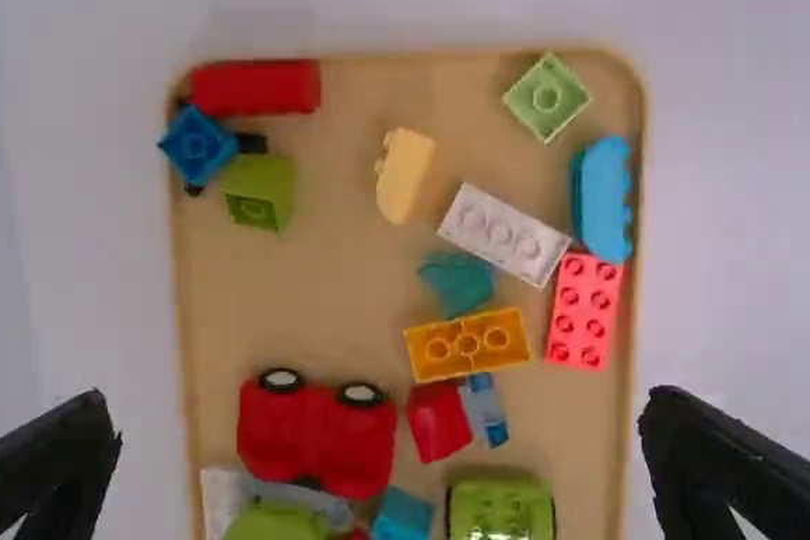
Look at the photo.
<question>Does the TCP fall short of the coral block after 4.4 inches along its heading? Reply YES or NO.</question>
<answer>YES</answer>
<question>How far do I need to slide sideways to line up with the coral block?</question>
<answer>Maybe 4.3 inches to the right.</answer>
